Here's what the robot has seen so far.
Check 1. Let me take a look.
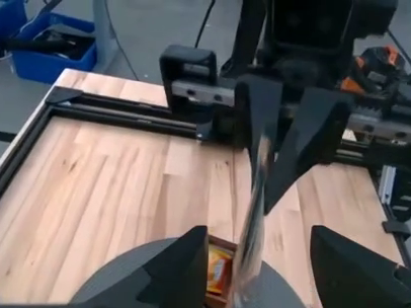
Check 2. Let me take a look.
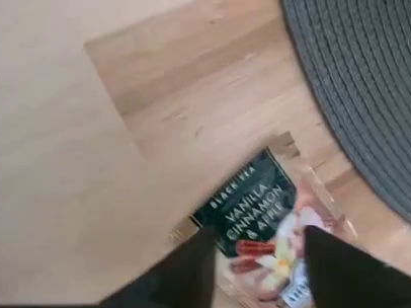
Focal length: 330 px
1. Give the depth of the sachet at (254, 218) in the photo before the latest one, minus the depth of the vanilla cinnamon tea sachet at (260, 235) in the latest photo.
0.9 inches
